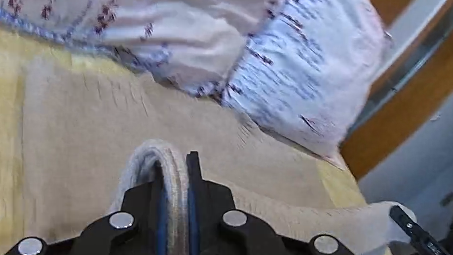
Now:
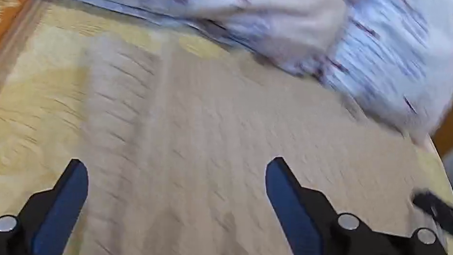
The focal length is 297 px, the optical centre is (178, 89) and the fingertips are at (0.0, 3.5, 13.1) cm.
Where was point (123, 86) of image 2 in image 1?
[49, 97]
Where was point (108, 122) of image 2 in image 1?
[38, 123]
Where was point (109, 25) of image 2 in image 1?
[41, 49]
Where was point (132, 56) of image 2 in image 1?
[58, 74]
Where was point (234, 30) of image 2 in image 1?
[141, 57]
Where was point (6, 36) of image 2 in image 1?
out of view
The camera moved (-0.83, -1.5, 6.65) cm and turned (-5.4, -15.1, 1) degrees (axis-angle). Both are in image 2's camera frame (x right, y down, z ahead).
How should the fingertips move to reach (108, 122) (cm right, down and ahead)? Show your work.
In image 1: (38, 123)
Lens distortion: too large to triangulate
Depth ≈ 17.8 cm
Right of the camera = (x - centre x) · depth / focal length = (108 - 178) · 17.8 / 297 = -4.2 cm
Down from the camera = (y - centre y) · depth / focal length = (122 - 89) · 17.8 / 297 = 2.0 cm
From the fingertips = (right, down, depth) - fingertips = (-4.2, 2.0, 17.8) - (0.0, 3.5, 13.1) = (-4.2, -1.5, 4.7) cm
Between the fingers? no
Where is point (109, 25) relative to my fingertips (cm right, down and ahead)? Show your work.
In image 1: (41, 49)
Lens distortion: too large to triangulate
Depth ≈ 25.7 cm
Right of the camera ≈ -6.2 cm
Down from the camera ≈ -5.7 cm
From the fingertips = (right, down, depth) - fingertips = (-6.2, -5.7, 25.7) - (0.0, 3.5, 13.1) = (-6.2, -9.2, 12.6) cm
Between the fingers? no
